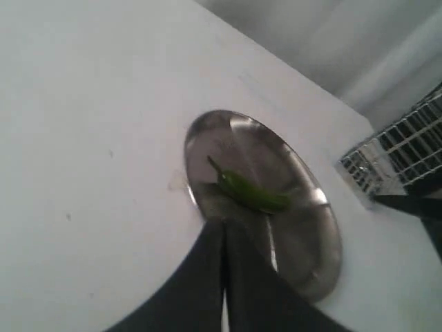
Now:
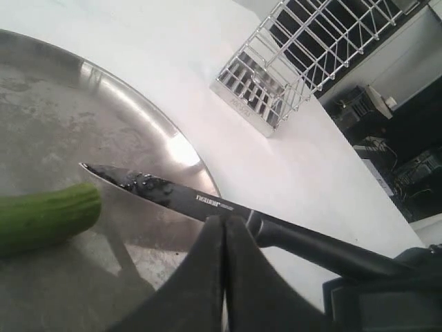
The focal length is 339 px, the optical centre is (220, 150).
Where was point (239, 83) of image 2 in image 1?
[353, 168]
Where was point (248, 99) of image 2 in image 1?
[357, 180]
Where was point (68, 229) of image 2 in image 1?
[279, 211]
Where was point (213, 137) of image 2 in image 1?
[333, 196]
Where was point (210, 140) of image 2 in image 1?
[332, 197]
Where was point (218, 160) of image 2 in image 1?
[336, 210]
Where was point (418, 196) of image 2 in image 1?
out of view
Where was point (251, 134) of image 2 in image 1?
[356, 203]
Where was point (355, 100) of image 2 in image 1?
out of view
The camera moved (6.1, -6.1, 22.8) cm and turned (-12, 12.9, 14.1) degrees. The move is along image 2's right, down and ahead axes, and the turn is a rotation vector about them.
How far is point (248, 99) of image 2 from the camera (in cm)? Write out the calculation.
In image 1: (357, 180)
Lens distortion: small
Corrected for the turn = (357, 180) rotated by (12, -12.9, -14.1) degrees = (270, 86)
Parallax in x = 270 - 248 = 22 px
Pixels from centre = 270 - 220 = 50 px
Depth = (focal length * move right - pixels from centre * move ahead) / parallax = (339 * 6.1 - 50 * 22.8) / 22 = (2067.9 - 1140) / 22 = 927.9 / 22 = 42.2 cm
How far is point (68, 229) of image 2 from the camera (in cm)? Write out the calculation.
In image 1: (279, 211)
Lens distortion: small
Corrected for the turn = (279, 211) rotated by (12, -12.9, -14.1) degrees = (206, 133)
Parallax in x = 206 - 68 = 138 px
Pixels from centre = 206 - 220 = -14 px
Depth = (focal length * move right - pixels from centre * move ahead) / parallax = (339 * 6.1 - (-14) * 22.8) / 138 = (2067.9 - (-319.2)) / 138 = 2387.1 / 138 = 17.3 cm
